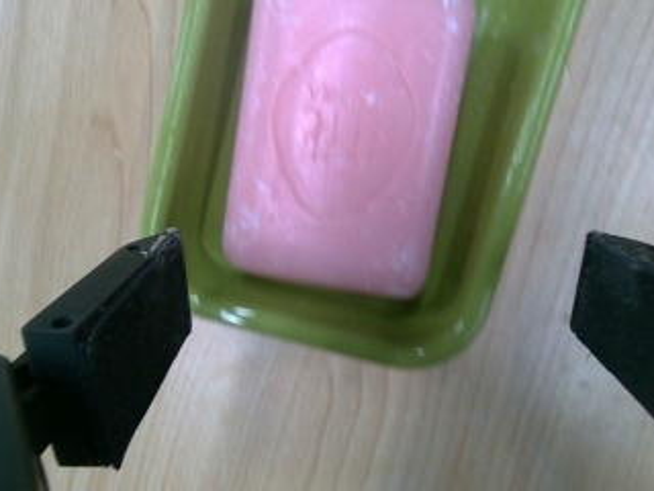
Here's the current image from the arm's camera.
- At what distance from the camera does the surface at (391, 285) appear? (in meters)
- roughly 0.10 m
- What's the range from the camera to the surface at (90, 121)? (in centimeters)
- roughly 15 cm
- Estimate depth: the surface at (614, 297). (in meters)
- roughly 0.08 m
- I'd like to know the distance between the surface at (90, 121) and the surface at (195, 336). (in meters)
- roughly 0.08 m
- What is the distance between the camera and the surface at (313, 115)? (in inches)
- roughly 4 in
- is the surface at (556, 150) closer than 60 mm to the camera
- no
